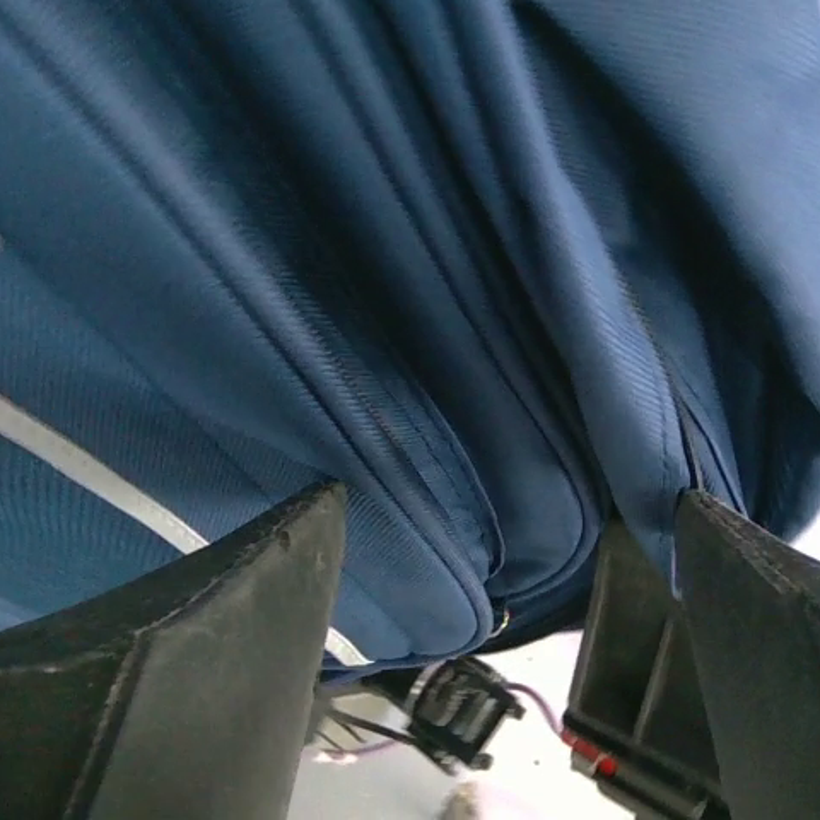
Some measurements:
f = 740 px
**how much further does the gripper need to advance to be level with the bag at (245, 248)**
1.7 cm

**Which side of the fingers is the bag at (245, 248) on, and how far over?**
4.2 cm to the left

